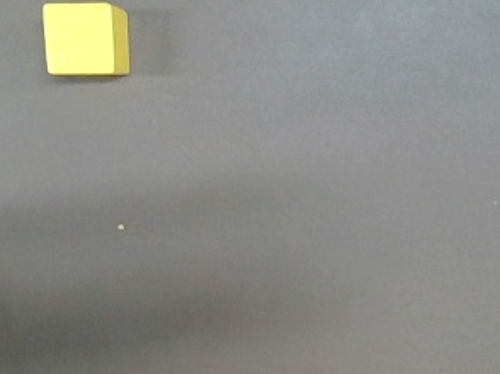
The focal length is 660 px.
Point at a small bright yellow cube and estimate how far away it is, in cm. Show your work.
Pixel: (85, 36)
Edges: (84, 2), (87, 73)
Apparent size = sqrt((87 - 84)^2 + (73 - 2)^2) = 71 px
True size: about 4.9 cm
Distance = focal length * true size / apparent size = 660 * 4.9 / 71 = 45.5 cm
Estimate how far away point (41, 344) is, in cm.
57.4
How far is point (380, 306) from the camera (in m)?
0.564
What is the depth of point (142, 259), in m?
0.557
